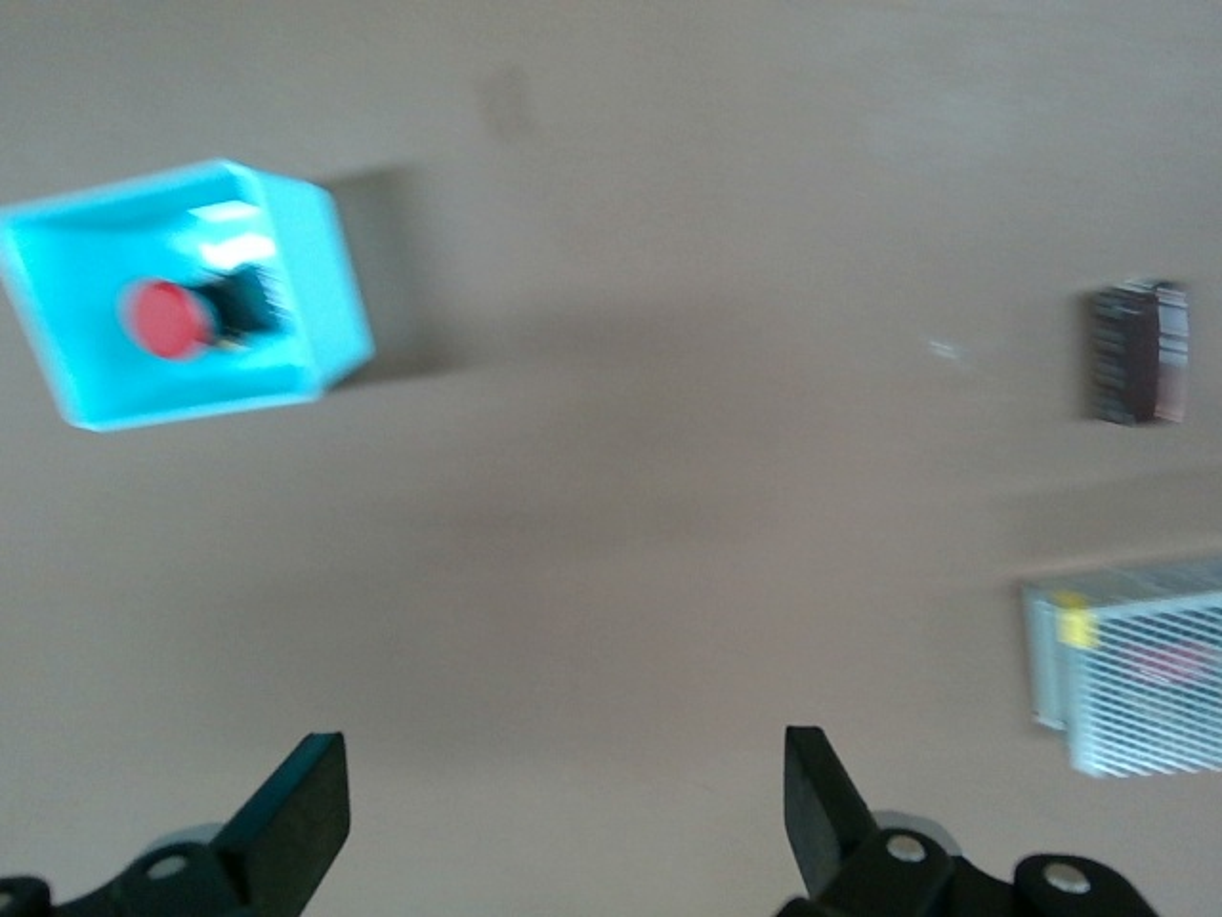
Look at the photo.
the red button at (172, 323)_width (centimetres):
4
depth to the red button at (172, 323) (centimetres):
35
